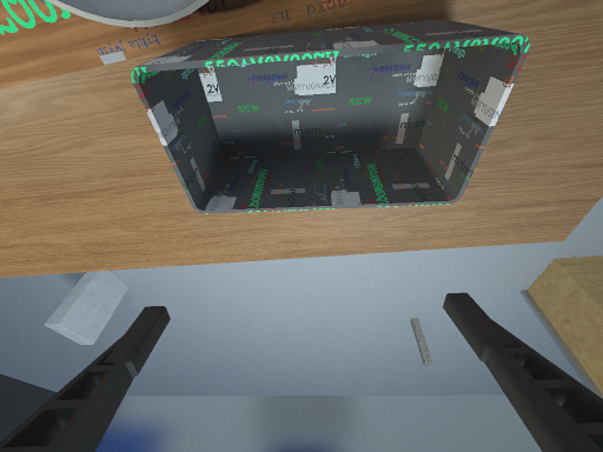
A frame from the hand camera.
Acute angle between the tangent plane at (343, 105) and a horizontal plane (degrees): 0 deg
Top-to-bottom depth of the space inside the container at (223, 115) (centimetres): 7.4 centimeters
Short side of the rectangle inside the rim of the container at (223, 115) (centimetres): 8.1 centimeters
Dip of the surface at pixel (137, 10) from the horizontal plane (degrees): 41 deg
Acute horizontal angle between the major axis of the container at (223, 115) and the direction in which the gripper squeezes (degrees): 2 deg
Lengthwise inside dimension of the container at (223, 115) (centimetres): 16.7 centimeters
